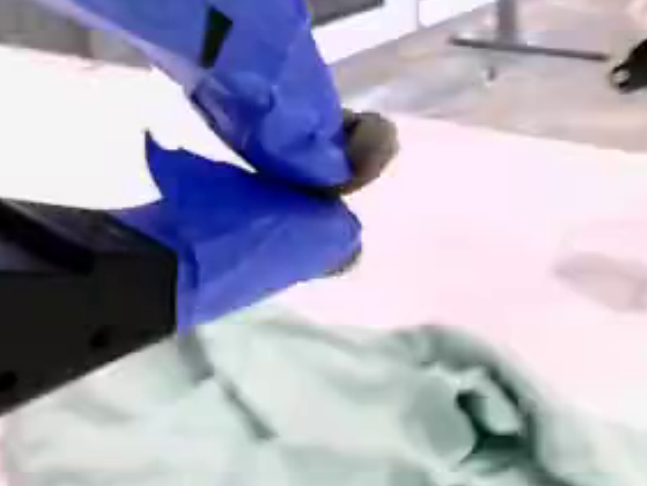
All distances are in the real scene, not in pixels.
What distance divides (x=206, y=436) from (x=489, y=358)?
9.0 centimetres

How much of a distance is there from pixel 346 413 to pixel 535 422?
6.1 centimetres

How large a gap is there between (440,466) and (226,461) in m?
0.061

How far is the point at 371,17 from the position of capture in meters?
3.175

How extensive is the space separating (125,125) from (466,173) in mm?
255

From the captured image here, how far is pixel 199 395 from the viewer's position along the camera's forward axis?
1.060 ft

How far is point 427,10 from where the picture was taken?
10.839 ft

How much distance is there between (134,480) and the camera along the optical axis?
0.949 ft

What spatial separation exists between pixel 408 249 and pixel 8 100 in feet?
1.378

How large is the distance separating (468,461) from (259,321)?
102 mm

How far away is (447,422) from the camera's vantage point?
11.66 inches

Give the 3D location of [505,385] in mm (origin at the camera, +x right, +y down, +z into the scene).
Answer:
(56, 48, 300)

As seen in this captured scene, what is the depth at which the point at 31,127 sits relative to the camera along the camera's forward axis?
0.700 meters

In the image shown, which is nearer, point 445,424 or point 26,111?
point 445,424

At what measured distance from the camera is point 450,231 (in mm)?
486

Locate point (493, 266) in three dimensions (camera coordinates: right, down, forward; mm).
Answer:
(78, 12, 445)

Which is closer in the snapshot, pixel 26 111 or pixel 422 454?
pixel 422 454

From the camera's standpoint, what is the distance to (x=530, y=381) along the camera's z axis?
0.291 m

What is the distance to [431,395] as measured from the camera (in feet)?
1.003

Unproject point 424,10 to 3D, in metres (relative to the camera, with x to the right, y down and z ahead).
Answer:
(0.341, -0.861, 3.297)
